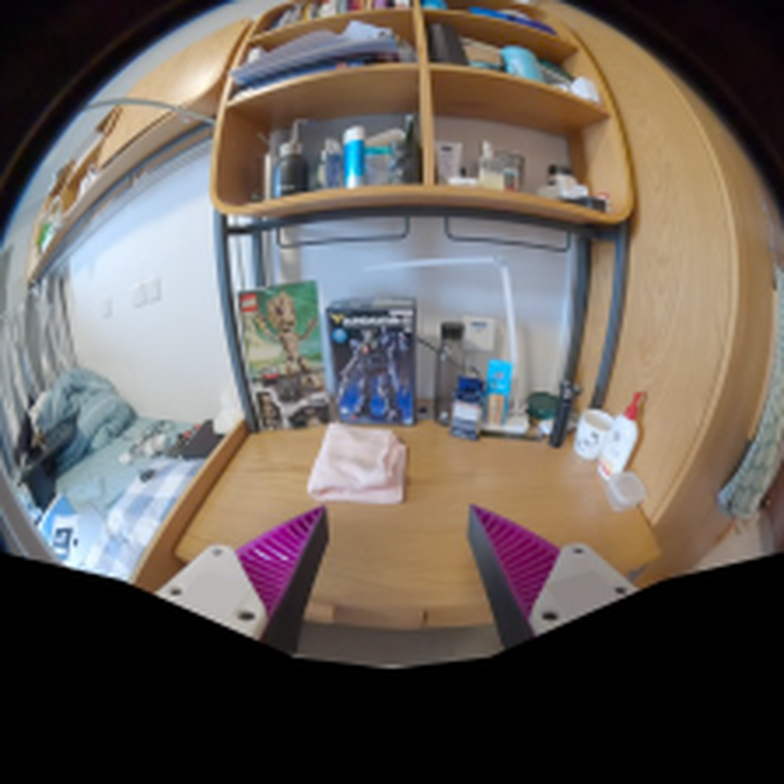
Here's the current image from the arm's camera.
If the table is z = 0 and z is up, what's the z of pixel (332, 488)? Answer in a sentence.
It's 3cm up.
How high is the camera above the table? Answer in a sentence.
It's 43cm up.
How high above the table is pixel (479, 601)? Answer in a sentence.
Its height is 0cm.
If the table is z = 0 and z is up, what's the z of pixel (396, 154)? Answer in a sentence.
Its height is 62cm.
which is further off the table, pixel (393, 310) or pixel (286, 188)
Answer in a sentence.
It's pixel (286, 188).
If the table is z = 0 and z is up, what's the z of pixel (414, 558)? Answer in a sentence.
Its height is 0cm.
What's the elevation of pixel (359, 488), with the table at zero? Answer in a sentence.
Its height is 3cm.
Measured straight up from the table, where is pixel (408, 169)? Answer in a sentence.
It's 59cm up.
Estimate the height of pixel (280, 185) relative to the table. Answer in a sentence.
It's 59cm up.
